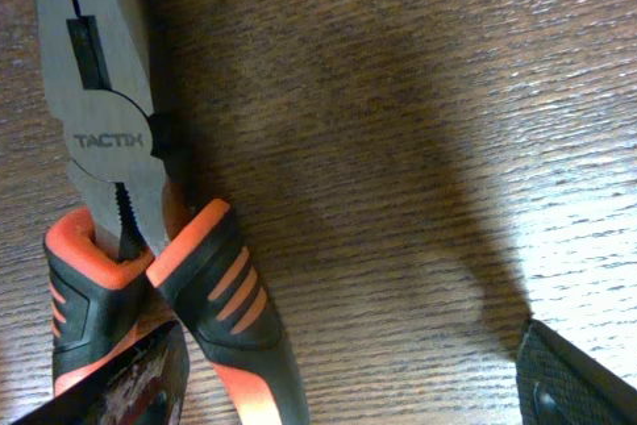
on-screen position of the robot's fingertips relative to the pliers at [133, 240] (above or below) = below
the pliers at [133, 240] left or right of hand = left
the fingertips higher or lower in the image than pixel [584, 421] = higher
